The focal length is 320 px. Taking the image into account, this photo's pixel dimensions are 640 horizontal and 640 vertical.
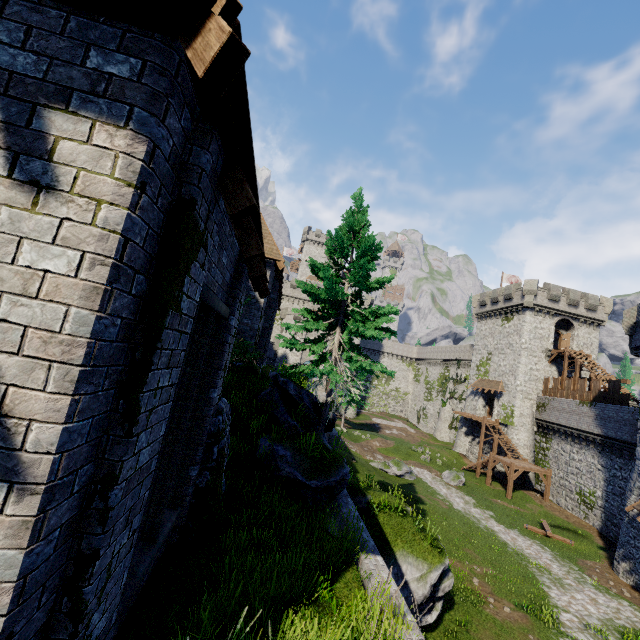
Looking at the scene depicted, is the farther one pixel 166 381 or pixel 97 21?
pixel 166 381

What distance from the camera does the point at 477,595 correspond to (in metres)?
14.7

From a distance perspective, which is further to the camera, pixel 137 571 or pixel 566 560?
pixel 566 560

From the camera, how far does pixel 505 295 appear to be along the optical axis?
40938mm

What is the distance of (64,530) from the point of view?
229 cm

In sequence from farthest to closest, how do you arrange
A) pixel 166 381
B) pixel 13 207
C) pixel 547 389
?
pixel 547 389, pixel 166 381, pixel 13 207

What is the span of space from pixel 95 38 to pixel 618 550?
105ft

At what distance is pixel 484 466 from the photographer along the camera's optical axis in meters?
35.2

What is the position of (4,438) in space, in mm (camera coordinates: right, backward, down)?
(-1949, -1977, 732)

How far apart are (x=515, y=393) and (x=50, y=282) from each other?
43380mm

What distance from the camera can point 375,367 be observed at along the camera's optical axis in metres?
10.8

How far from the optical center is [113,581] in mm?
2949

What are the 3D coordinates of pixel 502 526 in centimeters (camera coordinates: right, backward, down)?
(1347, -2362, 1525)

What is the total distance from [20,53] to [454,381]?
59.0 meters

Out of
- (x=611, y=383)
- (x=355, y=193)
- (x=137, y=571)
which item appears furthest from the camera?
(x=611, y=383)

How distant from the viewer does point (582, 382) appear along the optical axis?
30.7 metres

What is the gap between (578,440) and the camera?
2953cm

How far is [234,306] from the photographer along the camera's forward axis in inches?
260

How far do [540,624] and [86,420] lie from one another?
795 inches

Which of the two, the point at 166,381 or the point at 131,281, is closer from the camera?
the point at 131,281

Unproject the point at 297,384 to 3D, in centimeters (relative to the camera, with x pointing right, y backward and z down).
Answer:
(-83, -1183, 238)

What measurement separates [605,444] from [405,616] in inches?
1212

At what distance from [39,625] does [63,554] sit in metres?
0.44
